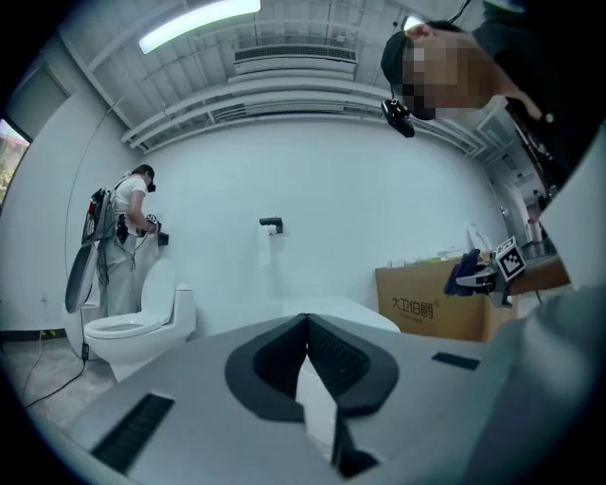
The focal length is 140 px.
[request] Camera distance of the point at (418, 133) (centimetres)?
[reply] 154.1
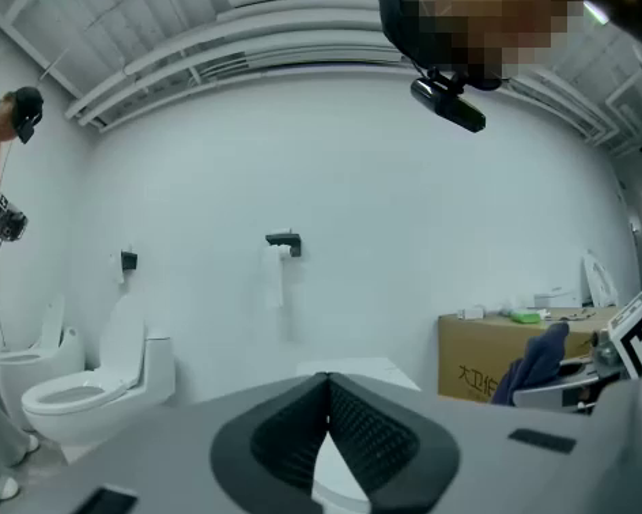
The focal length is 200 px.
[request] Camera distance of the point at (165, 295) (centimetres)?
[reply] 104.6
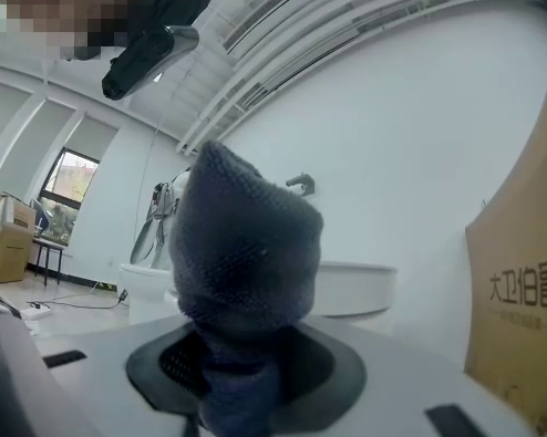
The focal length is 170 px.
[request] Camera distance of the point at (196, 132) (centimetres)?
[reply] 231.8
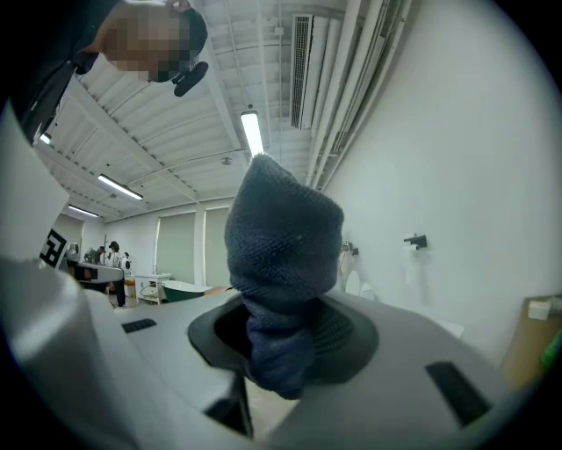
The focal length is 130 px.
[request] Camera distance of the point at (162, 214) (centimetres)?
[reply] 296.2
